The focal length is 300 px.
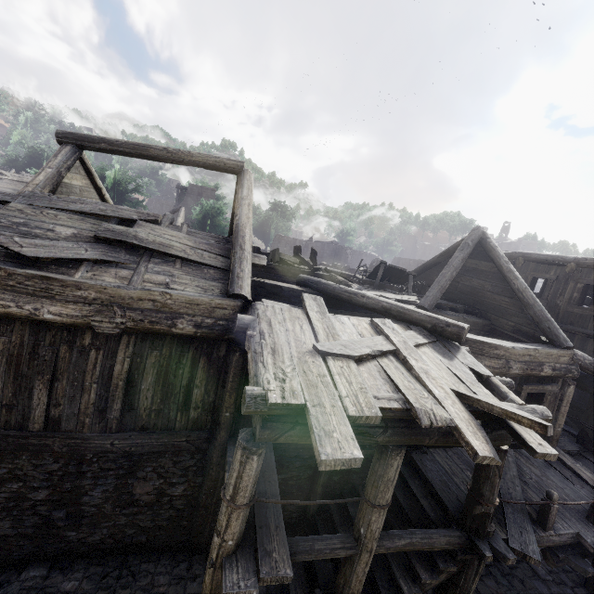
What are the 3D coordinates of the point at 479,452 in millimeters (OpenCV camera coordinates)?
(2231, 1902, 3633)

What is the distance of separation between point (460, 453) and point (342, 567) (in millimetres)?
4501

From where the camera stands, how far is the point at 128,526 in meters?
6.28

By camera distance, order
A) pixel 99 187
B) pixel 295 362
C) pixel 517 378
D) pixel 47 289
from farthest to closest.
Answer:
pixel 99 187, pixel 517 378, pixel 47 289, pixel 295 362

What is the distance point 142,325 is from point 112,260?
1.42 m

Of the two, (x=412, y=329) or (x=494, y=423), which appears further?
(x=412, y=329)

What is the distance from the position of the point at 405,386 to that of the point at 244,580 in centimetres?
346

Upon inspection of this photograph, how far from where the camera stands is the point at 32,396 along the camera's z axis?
521cm

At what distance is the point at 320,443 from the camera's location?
3271 millimetres

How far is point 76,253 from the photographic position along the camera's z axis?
5395mm

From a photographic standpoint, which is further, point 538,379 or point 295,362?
point 538,379

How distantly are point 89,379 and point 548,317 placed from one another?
1182 cm

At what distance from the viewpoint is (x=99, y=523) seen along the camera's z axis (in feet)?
20.1

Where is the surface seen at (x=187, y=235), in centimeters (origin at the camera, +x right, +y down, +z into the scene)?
(-253, -143, 688)

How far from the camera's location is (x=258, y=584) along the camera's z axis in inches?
160

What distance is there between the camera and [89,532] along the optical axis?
20.1 ft

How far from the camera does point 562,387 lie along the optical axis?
28.0 feet

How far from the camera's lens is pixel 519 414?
3.98m

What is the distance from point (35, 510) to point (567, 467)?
42.1ft

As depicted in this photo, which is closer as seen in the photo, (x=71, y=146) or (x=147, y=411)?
(x=147, y=411)

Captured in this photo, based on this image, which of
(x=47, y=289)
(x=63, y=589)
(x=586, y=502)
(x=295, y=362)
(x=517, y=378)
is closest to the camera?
(x=295, y=362)

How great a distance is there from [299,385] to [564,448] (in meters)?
10.4

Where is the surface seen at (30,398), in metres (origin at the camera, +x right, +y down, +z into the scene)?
(-4.75, 1.81, 5.29)
